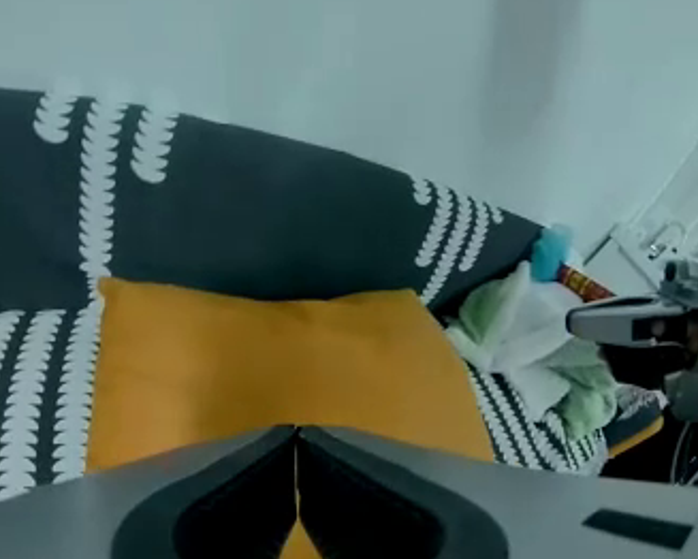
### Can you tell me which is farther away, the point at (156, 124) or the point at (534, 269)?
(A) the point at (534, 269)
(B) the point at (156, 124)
A

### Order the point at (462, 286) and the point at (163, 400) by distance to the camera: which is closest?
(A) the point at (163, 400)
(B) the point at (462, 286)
A

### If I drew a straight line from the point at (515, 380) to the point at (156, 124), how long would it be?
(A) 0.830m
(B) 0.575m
A

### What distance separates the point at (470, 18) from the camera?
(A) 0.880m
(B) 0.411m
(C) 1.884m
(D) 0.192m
B

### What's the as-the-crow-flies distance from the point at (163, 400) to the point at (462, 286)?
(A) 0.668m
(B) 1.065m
A

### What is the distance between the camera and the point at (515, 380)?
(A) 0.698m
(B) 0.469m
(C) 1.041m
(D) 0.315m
A

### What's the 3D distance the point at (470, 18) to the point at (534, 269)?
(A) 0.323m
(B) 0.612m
B

